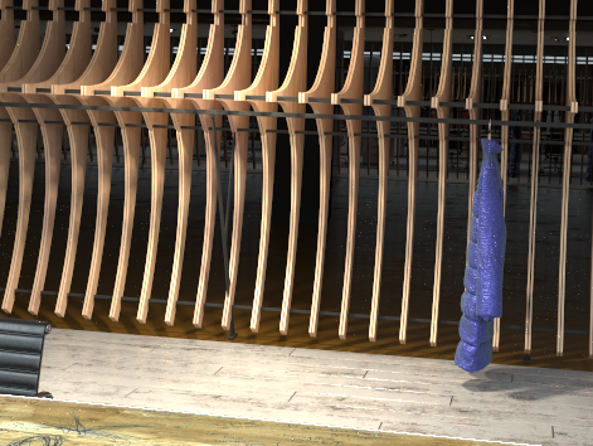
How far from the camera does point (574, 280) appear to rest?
990 centimetres

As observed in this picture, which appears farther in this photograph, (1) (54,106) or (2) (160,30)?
(2) (160,30)

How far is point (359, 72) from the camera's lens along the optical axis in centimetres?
683

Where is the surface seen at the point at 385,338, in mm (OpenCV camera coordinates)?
(579, 741, 7303)

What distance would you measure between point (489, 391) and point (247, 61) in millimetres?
2547

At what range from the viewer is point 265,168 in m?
6.98

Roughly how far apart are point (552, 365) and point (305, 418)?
1.96 meters

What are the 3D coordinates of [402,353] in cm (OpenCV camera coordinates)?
(65, 79, 689)

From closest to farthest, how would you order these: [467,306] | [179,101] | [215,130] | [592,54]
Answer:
[467,306] → [215,130] → [179,101] → [592,54]

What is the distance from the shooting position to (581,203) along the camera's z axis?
43.6ft

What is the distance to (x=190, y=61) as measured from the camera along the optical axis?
23.2 feet

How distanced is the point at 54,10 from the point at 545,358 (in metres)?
3.81

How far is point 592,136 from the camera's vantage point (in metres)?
13.2

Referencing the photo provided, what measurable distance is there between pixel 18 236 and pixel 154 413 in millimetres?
4790

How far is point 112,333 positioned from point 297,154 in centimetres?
163

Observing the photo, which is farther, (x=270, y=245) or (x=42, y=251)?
(x=270, y=245)

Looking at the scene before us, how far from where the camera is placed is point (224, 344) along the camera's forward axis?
22.6 feet

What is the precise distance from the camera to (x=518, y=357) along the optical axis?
6900 mm

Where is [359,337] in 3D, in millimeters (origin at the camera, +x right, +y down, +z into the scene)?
(408, 734, 7311)

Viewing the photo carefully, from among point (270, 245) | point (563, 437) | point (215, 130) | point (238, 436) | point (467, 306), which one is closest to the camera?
point (238, 436)

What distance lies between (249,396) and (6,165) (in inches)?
107

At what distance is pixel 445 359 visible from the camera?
6768 millimetres

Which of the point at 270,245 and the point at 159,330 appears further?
the point at 270,245
